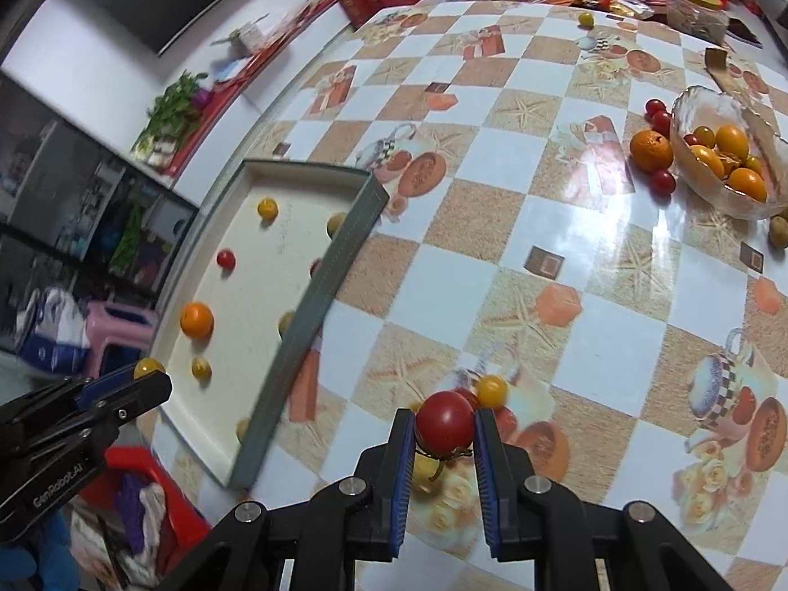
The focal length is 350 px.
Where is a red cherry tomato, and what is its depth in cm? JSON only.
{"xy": [445, 420], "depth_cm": 10.5}
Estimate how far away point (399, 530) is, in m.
0.066
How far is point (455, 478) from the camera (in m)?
0.214
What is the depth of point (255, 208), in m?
0.335
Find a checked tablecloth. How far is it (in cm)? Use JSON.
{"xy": [592, 343], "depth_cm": 21.0}
